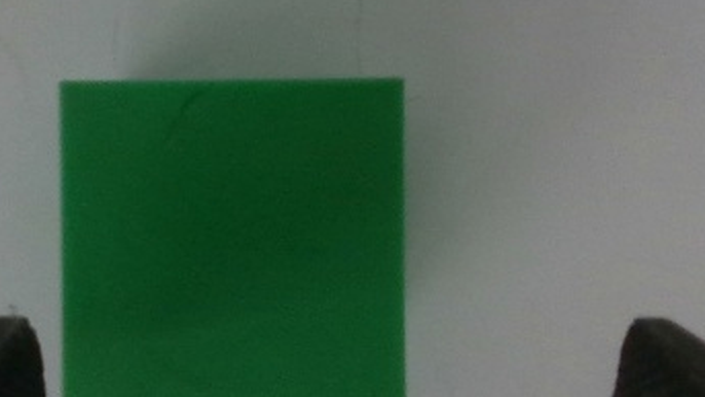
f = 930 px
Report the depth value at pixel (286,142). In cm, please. Close to 13.6 centimetres.
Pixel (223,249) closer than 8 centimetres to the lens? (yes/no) No
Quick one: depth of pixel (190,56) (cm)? Roughly 17.8 centimetres from the viewpoint.
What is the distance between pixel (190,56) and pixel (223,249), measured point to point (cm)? Around 5.6 centimetres, point to point.
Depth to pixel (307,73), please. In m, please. 0.181 metres or so.
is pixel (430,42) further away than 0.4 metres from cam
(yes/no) No
